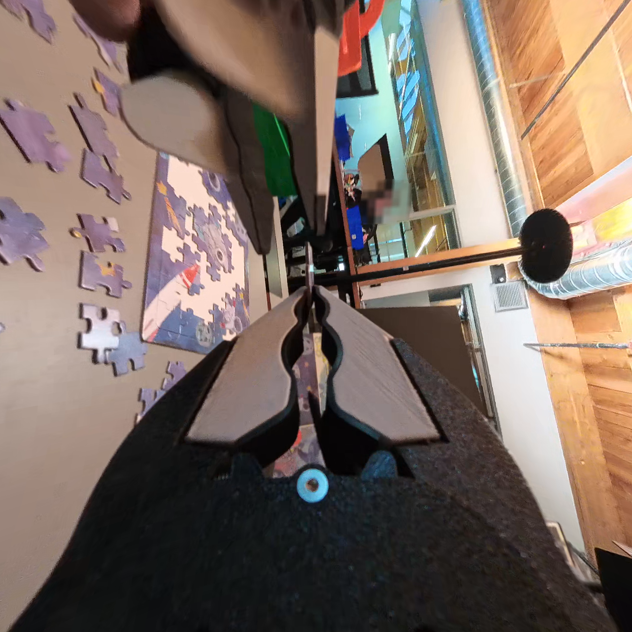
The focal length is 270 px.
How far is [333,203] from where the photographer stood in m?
2.055

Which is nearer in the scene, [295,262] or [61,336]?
[61,336]

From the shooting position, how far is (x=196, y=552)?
43 millimetres

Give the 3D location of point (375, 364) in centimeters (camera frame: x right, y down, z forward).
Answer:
(1.9, 1.5, 8.4)

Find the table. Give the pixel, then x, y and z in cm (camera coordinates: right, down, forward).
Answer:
(41,393), at (-15.7, 4.4, 15.1)

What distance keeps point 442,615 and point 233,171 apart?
0.156 metres

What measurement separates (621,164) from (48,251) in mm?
2530

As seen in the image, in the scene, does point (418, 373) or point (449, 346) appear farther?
point (449, 346)

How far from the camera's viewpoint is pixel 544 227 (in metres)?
1.455

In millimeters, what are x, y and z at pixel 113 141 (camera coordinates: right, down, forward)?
(-173, -149, 226)

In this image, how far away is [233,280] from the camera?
1.359 ft

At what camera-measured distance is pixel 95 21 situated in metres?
0.094

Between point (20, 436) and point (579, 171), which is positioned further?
point (579, 171)

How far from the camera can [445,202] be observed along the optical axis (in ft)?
13.208

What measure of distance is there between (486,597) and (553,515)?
4.820 m

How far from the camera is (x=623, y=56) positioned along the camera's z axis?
240.4 cm

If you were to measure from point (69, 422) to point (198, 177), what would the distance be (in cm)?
31.4

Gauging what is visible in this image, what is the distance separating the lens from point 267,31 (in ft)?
0.283
